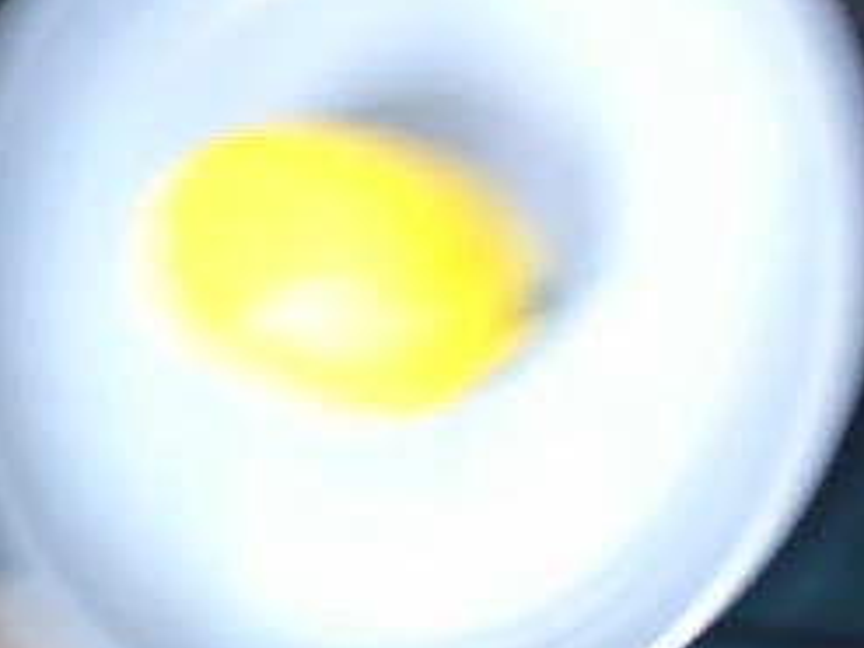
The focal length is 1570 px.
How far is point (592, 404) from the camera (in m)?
0.301
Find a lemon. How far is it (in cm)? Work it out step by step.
Pixel: (337, 264)
Opposite edges: (156, 190), (523, 337)
Span in the image = sqrt((523 - 156)**2 + (337 - 190)**2) = 395 px
Actual span ~ 7.0 cm
Distance = focal length * actual span / span in the image = 1570 * 7.0 / 395 = 27.8 cm
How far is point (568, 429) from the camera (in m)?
0.303
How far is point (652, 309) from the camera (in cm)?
29.8
